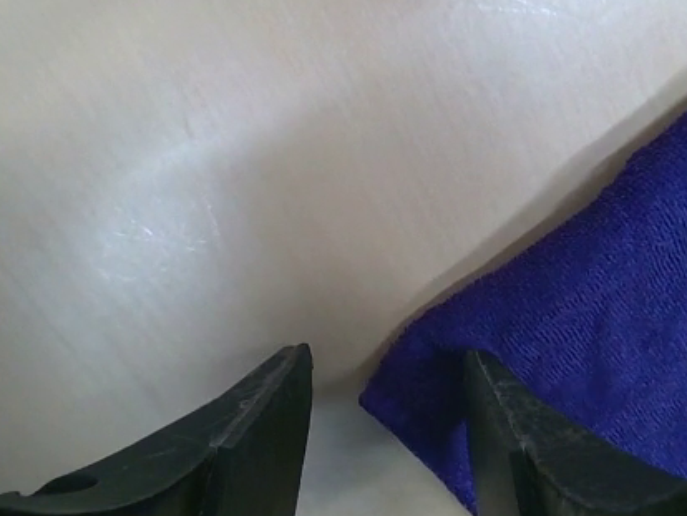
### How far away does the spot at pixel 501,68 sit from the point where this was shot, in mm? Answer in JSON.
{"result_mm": 140}

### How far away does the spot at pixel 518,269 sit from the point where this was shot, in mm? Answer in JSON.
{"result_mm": 146}

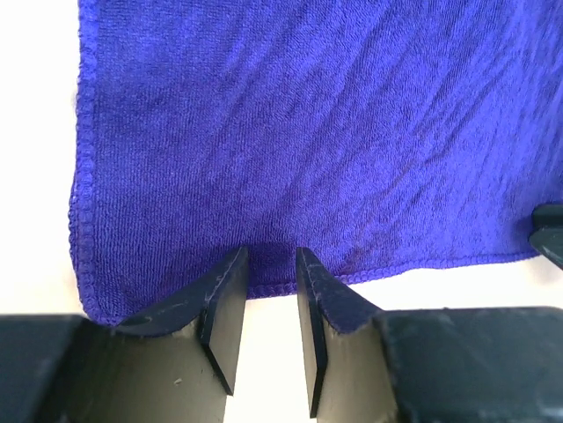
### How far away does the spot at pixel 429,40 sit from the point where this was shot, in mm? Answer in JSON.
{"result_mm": 167}

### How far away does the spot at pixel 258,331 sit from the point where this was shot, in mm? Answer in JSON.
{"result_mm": 170}

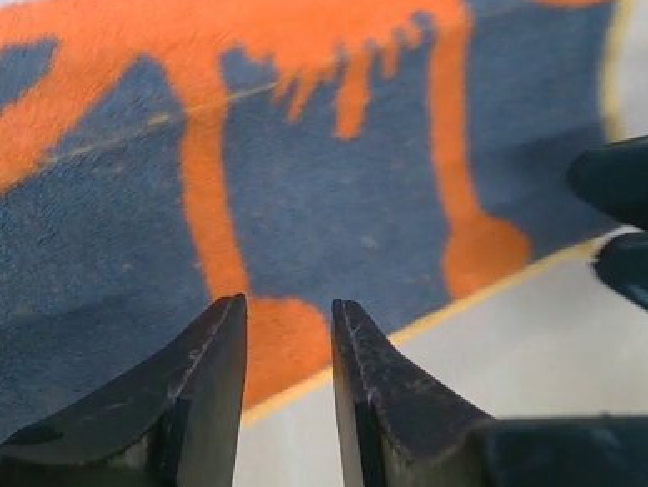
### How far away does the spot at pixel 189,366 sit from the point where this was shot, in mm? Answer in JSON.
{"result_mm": 104}

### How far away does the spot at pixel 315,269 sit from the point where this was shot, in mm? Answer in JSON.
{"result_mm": 210}

